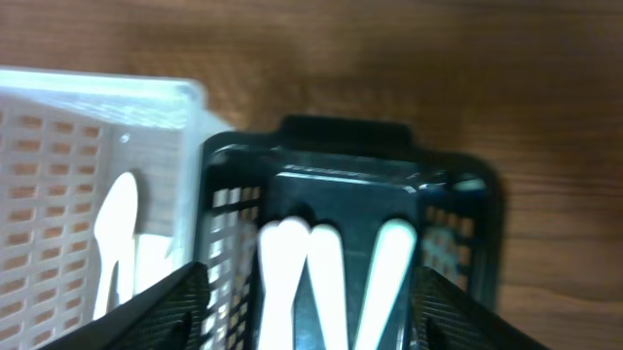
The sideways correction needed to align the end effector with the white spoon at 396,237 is 5.4 centimeters to the right.
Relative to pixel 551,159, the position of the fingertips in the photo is lower.
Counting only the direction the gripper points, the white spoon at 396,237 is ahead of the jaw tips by 9.1 centimeters.
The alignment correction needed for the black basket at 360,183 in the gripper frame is 3.4 centimeters to the right and 2.1 centimeters down.
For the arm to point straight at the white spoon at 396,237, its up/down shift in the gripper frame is 4.7 centimeters down.
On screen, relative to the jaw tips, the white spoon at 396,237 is higher.
